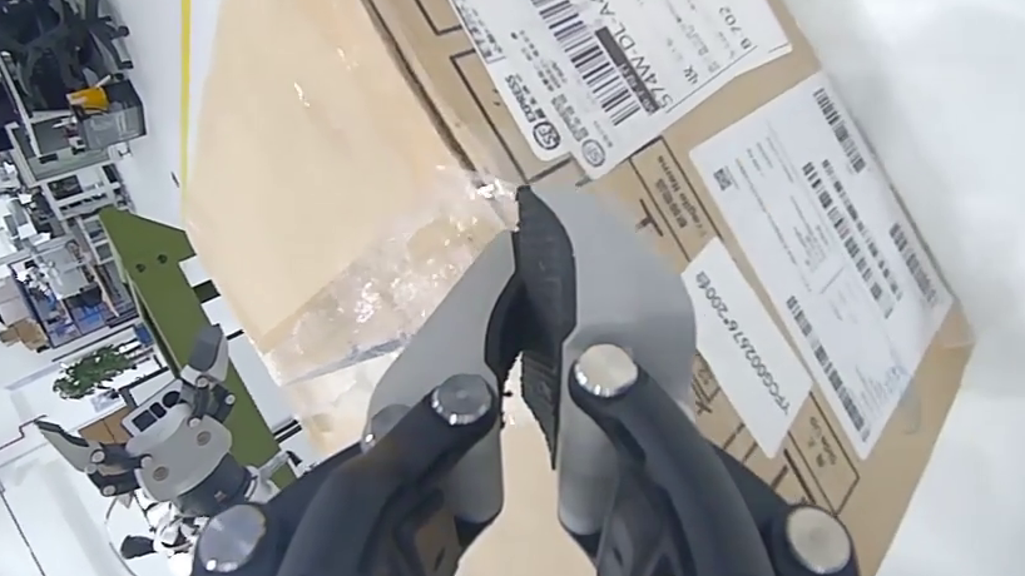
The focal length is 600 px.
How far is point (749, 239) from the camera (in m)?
0.161
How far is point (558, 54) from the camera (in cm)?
14.9
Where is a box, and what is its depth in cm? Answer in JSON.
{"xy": [600, 40], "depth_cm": 15.8}
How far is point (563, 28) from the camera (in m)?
0.153
